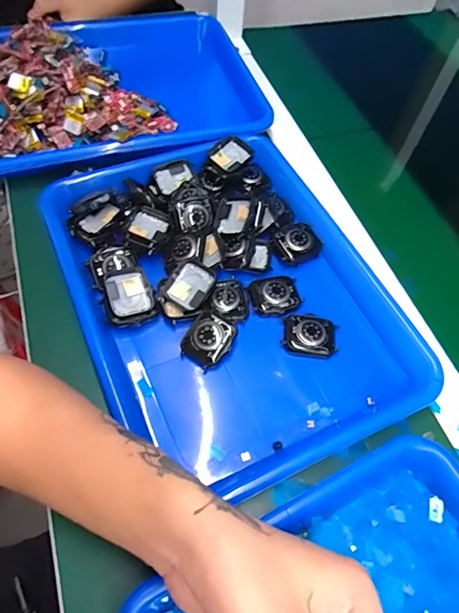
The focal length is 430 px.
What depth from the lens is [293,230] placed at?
0.414 metres

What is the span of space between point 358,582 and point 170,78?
611mm

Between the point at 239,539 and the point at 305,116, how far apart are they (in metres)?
0.817

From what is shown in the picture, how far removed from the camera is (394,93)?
82.9cm

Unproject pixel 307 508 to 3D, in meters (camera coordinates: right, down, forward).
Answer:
(0.052, 0.135, 0.291)

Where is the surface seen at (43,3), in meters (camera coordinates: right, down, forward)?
(-0.272, -0.441, 0.633)

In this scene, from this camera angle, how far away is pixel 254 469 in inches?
12.33

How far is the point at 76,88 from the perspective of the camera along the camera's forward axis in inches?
18.29

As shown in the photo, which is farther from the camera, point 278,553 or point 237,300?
point 237,300

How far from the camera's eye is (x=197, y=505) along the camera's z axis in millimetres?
220

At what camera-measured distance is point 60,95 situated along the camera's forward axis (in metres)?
0.458

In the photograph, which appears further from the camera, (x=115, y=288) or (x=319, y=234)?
(x=319, y=234)

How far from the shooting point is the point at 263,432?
1.103 feet

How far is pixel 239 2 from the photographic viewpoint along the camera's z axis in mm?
582

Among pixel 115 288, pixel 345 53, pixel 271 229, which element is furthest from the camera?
pixel 345 53

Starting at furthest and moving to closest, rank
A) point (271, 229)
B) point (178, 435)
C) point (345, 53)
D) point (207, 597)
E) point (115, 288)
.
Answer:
point (345, 53) → point (271, 229) → point (115, 288) → point (178, 435) → point (207, 597)

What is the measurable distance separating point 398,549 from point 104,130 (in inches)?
18.31

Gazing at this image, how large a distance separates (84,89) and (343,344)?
0.375m

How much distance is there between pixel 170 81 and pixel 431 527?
0.595 meters

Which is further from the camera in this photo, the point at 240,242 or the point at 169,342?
the point at 240,242

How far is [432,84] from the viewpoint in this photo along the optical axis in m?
0.805

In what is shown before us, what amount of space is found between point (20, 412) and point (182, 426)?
119mm

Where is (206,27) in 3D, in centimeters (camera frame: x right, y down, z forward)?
(-3.1, -37.6, 58.6)
